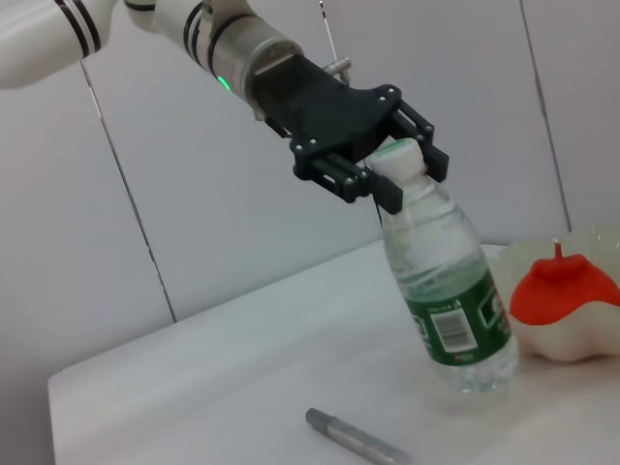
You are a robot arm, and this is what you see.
Between the bottle at pixel (447, 292) and the spot at pixel (92, 167), which is further from where the shot was taken? -> spot at pixel (92, 167)
Estimate how far the bottle at pixel (447, 292) lies from the plate at pixel (557, 339) in the physical scene. (in metres) Digits only. -> 0.108
Tell me how far it is between the spot at pixel (395, 259) and the spot at pixel (7, 164). (in metres) Digits only. -> 0.646
How far is the plate at pixel (557, 339) from me, looking through this camera (metres)? Digits only. -> 0.425
Which of the spot at pixel (462, 370) and the spot at pixel (463, 57) is the camera farther from? -> spot at pixel (463, 57)
How much greater is the camera distance to the spot at pixel (70, 445) than to the spot at pixel (395, 259) (metres)? Digits only. -> 0.186
what depth is the spot at pixel (561, 99) at
(in metres) Digits only. -> 0.672
Work out how far the spot at pixel (7, 164) is from the camera's viewpoint. (in metres) Digits only. -> 0.812
